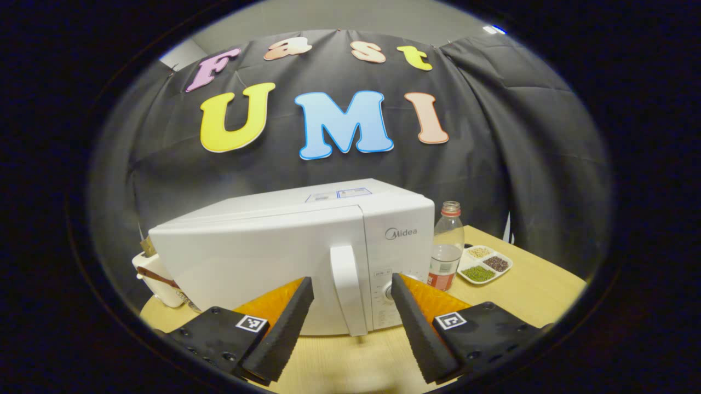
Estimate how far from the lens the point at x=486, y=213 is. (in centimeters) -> Its depth is about 71.2cm.
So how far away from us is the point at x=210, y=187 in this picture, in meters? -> 0.517m from the camera.
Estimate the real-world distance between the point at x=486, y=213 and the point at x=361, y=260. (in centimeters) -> 87.5cm or so.
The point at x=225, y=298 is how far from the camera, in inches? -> Its depth is about 6.5in.
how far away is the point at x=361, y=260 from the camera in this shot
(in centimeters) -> About 17.4cm.
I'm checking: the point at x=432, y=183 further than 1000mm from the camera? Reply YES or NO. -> NO
